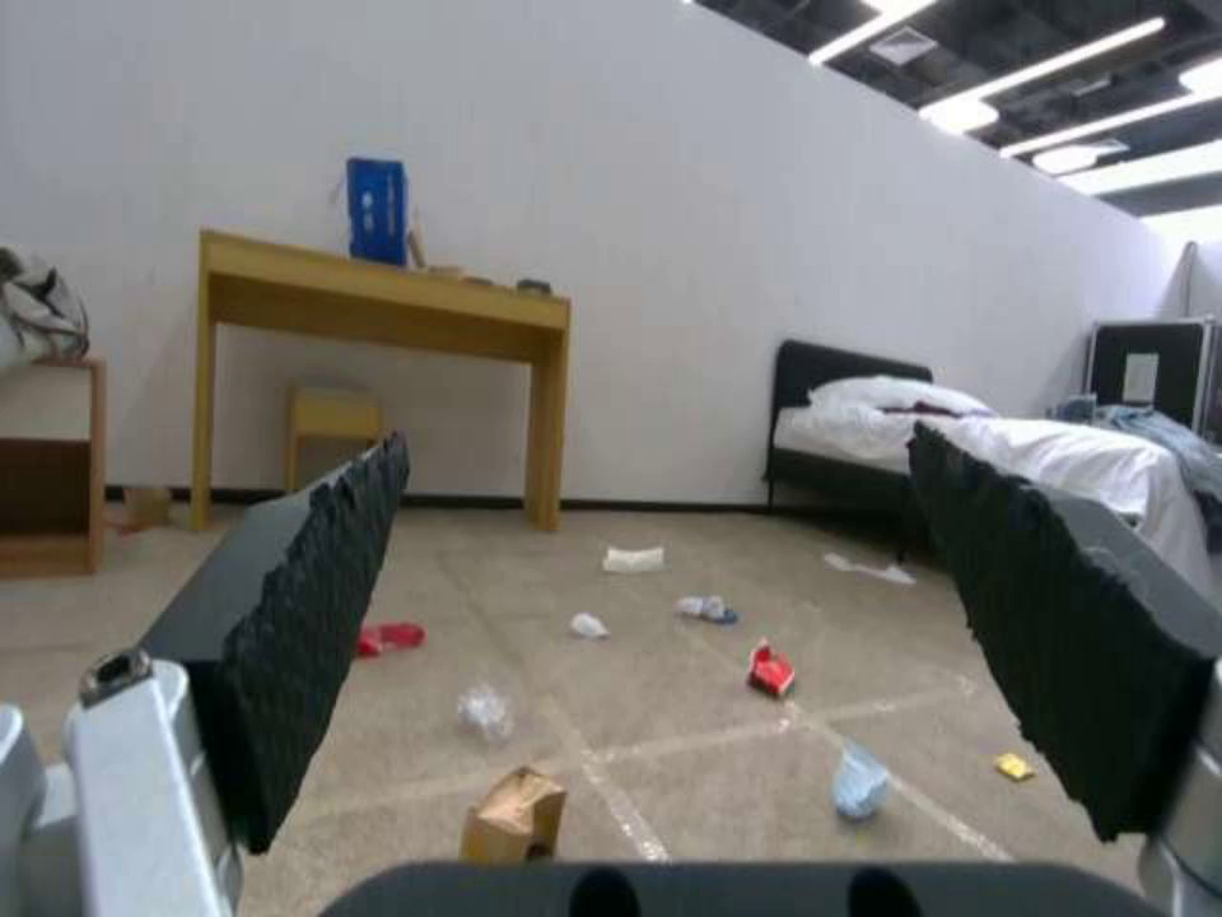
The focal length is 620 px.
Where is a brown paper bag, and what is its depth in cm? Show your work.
Location: (511, 829)
Edges: (470, 809), (558, 826)
Span in pixels = sqrt((558 - 470)**2 + (826 - 809)**2) = 90 px
Real span ~ 12.5 cm
Depth = focal length * real span / span in pixels = 620 * 12.5 / 90 = 86.1 cm
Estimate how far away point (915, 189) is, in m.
4.215
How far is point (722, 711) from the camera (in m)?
1.367
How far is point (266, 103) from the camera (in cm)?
251.3
